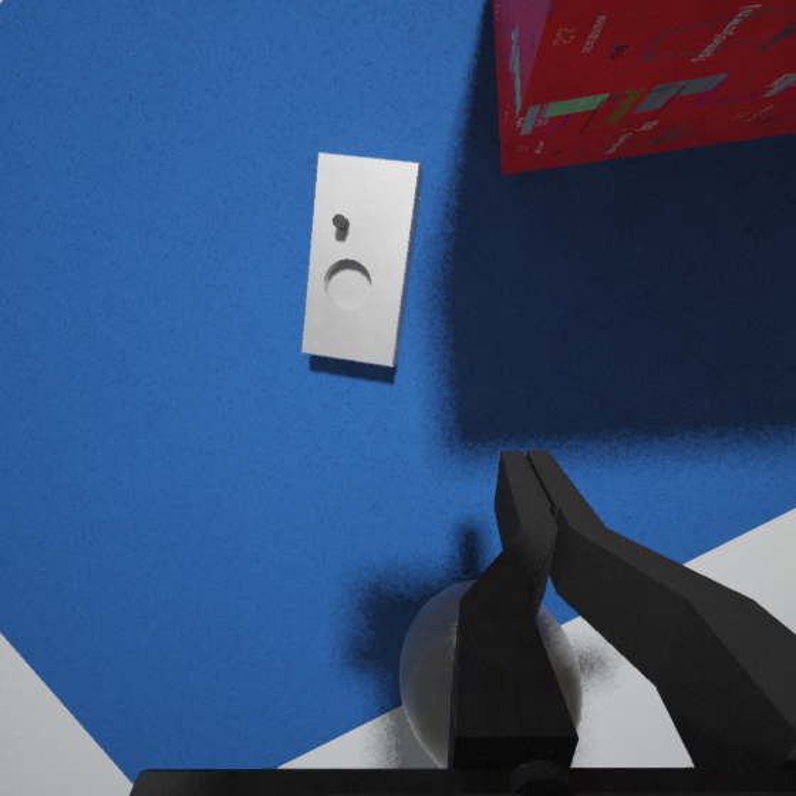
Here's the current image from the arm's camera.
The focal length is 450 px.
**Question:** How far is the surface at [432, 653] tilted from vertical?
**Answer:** 27 degrees

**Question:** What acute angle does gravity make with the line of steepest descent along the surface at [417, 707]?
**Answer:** 41 degrees

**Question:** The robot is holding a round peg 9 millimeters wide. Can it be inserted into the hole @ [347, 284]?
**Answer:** yep

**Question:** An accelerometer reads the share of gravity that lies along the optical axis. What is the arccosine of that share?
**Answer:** 15 degrees

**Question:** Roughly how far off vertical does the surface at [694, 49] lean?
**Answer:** 0 degrees

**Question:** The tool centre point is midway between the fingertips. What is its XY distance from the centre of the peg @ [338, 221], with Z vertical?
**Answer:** 89 millimeters

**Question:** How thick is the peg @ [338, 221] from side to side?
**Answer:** 5 millimeters

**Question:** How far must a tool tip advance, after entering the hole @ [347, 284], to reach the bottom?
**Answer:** 5 millimeters

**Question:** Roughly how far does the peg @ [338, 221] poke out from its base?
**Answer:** 6 millimeters

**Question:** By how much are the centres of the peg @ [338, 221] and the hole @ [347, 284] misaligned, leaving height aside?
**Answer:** 21 millimeters

